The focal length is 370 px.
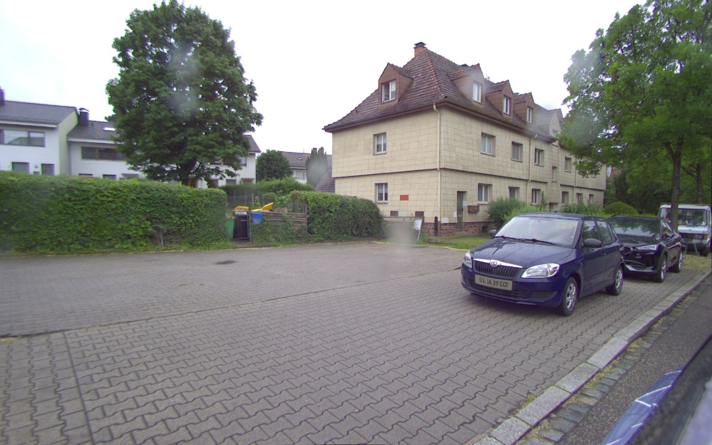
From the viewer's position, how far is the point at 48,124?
32.3 m

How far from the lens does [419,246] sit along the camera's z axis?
53.4ft

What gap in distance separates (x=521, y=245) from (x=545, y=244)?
37cm

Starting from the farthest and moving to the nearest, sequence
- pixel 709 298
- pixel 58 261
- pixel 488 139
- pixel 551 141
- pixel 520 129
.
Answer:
pixel 551 141
pixel 520 129
pixel 488 139
pixel 58 261
pixel 709 298

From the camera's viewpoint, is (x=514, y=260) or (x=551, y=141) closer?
(x=514, y=260)

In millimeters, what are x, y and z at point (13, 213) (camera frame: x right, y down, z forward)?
(-8483, -113, 9234)

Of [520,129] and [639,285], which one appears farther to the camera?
[520,129]

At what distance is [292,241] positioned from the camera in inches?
580

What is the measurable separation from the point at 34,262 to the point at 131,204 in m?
3.06

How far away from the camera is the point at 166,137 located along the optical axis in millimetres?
26990

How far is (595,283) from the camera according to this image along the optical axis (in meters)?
5.92

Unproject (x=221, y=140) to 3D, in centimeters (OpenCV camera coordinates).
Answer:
(-1105, -640, 3141)

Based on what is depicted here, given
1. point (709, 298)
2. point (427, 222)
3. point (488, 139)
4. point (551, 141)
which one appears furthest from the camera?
point (551, 141)

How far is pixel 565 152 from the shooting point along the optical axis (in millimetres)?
28189

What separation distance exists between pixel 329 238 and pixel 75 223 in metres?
8.96

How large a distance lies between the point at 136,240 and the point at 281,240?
16.4ft

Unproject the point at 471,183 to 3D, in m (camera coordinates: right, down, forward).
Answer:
(6.25, -1.75, 19.13)

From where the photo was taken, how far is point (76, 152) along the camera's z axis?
3671 centimetres

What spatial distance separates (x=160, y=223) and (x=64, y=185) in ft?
8.57

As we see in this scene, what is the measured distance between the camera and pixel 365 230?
58.0ft

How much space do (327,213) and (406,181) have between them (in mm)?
5198

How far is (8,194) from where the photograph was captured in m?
9.18
